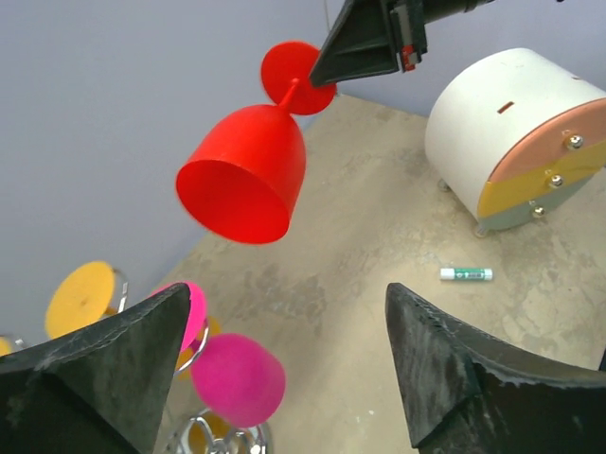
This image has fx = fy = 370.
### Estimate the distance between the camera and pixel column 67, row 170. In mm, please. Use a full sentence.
As far as I can tell, pixel column 67, row 170 is 540 millimeters from the camera.

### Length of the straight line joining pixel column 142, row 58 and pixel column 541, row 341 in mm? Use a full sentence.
Measured in 3D, the distance from pixel column 142, row 58 to pixel column 541, row 341 is 750 millimeters.

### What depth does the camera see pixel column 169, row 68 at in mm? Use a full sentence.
Pixel column 169, row 68 lies at roughly 611 millimeters from the camera.

